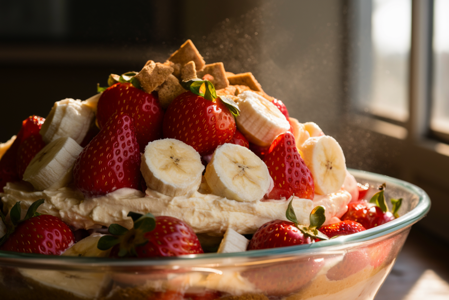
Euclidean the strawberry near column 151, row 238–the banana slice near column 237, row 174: 6.7 centimeters
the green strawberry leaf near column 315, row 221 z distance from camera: 29.1 centimeters
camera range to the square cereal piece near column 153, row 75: 33.2 centimeters
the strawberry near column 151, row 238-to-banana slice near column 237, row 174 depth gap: 4.8 centimeters
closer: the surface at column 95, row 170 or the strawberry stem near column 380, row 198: The surface at column 95, row 170
